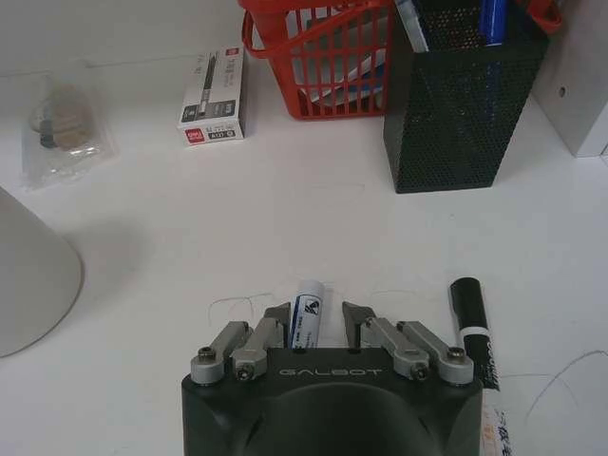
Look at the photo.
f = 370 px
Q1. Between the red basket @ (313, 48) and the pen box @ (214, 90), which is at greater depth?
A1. the pen box

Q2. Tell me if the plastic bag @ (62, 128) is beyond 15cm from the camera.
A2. yep

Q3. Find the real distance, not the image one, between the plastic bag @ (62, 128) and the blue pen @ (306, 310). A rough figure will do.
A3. 32cm

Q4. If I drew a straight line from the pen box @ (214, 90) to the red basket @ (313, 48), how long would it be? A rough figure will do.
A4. 12cm

